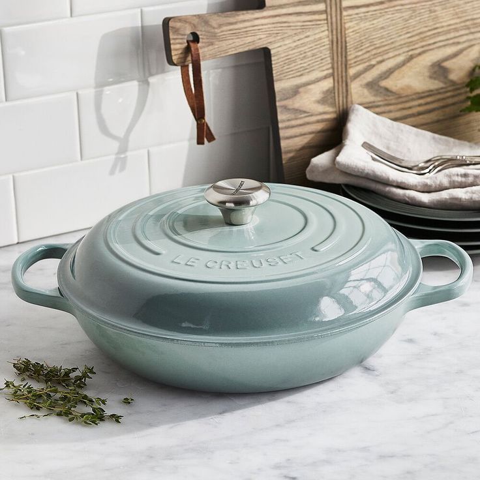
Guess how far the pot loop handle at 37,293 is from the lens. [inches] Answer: 40.0
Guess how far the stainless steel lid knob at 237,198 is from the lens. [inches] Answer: 39.4
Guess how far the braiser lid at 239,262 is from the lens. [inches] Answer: 38.3
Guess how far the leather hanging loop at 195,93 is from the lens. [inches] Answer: 49.5
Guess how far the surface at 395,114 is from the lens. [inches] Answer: 55.3
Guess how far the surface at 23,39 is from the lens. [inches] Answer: 47.0
